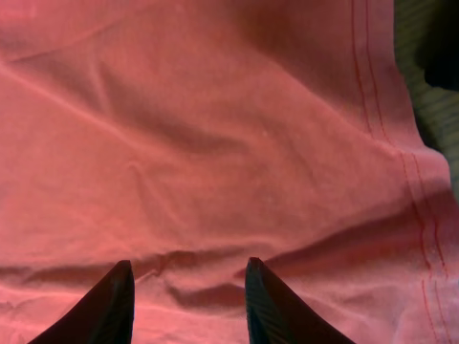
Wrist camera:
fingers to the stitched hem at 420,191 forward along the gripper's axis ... 7.6 cm.
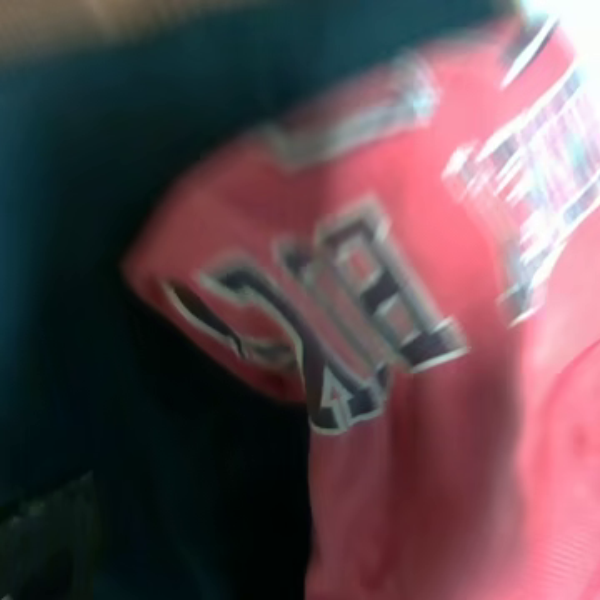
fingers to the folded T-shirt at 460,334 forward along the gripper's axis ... 4.6 cm.
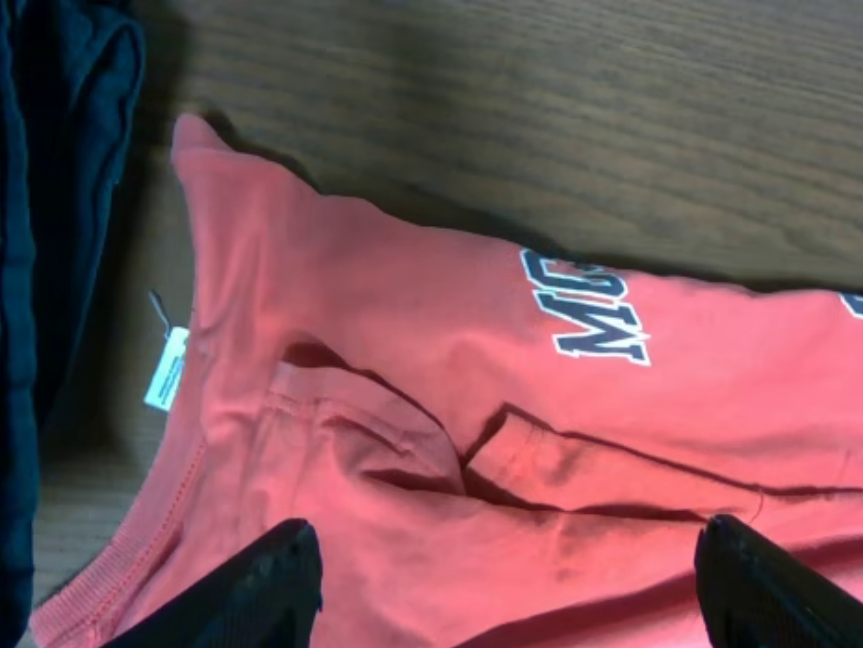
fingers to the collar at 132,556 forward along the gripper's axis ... 9.7 cm.
